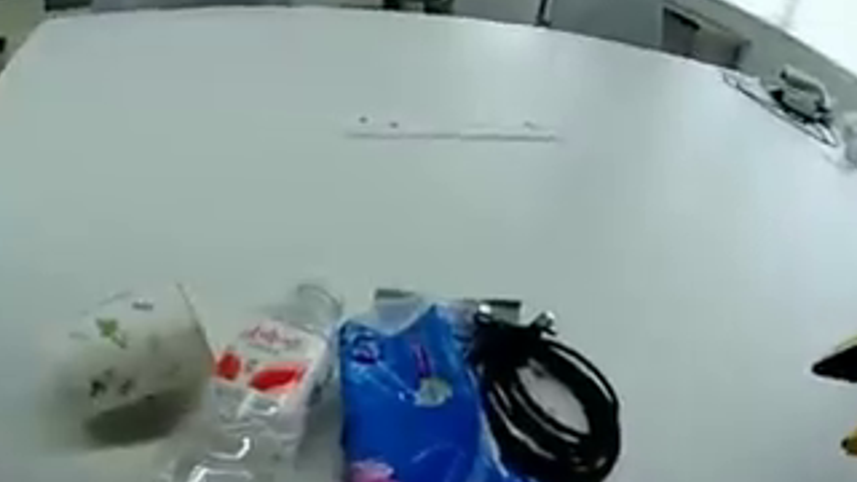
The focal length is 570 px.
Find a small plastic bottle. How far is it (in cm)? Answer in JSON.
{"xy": [237, 448], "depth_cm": 23.8}
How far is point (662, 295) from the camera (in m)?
0.440
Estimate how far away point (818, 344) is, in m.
0.415
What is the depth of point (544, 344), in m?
0.350
